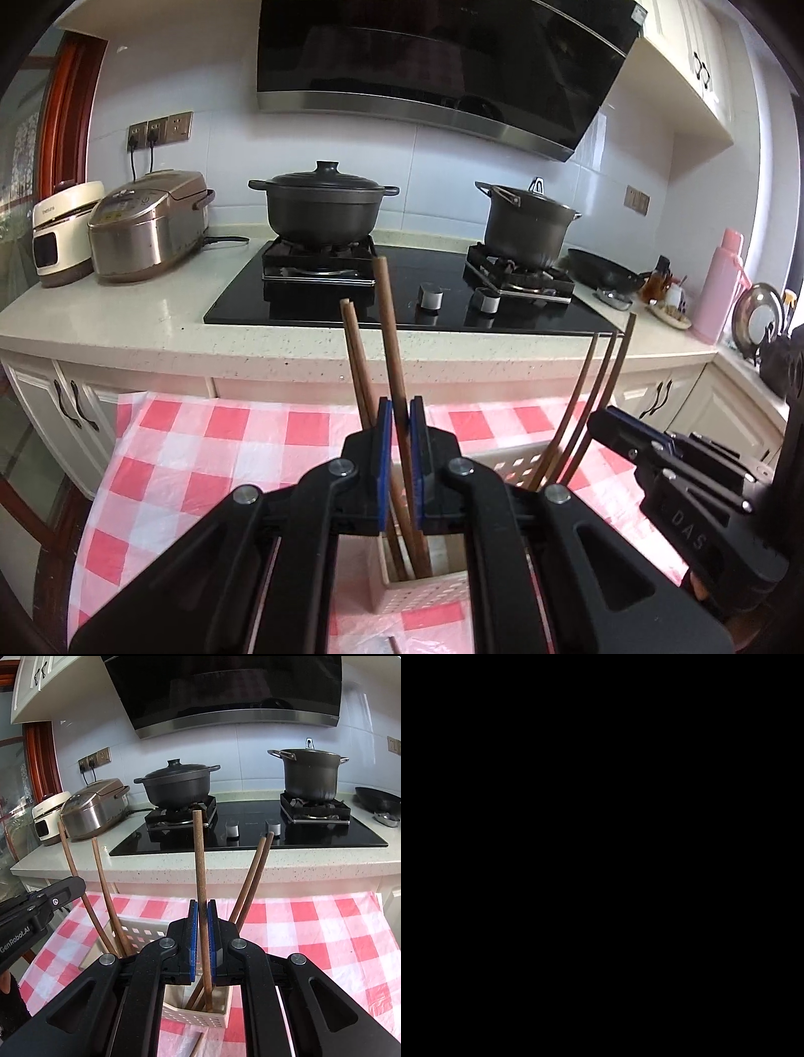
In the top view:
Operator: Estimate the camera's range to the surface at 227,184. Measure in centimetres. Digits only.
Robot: 72.4
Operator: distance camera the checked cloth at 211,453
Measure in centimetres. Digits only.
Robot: 30.7
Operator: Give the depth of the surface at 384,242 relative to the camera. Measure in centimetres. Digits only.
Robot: 87.9
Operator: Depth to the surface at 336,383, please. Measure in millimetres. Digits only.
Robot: 379
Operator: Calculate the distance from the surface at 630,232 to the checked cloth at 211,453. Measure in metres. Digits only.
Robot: 1.521
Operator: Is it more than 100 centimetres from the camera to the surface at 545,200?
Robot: no
